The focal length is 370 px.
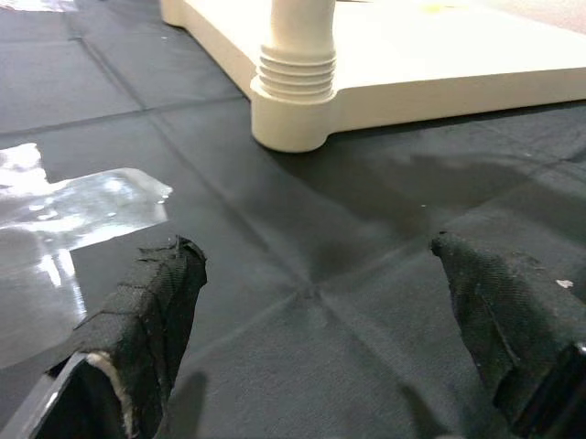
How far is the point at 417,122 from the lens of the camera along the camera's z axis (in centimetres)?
32.3

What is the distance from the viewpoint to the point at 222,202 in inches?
8.27

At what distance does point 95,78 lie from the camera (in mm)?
335

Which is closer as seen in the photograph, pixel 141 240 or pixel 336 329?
pixel 336 329

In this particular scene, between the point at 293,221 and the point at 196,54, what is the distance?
28.7 centimetres

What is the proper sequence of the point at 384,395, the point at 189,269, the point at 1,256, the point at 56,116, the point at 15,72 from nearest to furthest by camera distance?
the point at 189,269 < the point at 384,395 < the point at 1,256 < the point at 56,116 < the point at 15,72

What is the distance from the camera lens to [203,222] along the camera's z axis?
0.644ft

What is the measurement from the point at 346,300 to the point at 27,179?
0.622 ft

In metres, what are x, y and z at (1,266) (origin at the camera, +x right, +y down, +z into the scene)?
(-0.131, 0.021, 0.165)

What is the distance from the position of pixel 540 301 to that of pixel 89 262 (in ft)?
0.563

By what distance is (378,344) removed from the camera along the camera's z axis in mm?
147

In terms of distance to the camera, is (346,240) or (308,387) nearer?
(308,387)

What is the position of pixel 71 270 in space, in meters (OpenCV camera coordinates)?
(-0.099, 0.023, 0.164)

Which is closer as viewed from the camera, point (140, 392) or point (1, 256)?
point (140, 392)

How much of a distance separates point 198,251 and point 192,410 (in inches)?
2.45

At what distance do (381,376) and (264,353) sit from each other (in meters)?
0.044

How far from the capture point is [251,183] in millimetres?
227

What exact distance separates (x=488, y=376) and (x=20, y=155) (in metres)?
0.269

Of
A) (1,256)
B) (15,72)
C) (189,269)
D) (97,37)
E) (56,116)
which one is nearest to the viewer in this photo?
(189,269)

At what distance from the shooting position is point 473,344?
84 mm

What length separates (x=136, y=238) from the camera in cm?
18.4

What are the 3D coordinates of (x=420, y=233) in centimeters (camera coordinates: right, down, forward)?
(6.8, 0.8, 20.4)

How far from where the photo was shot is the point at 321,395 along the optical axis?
5.09 inches
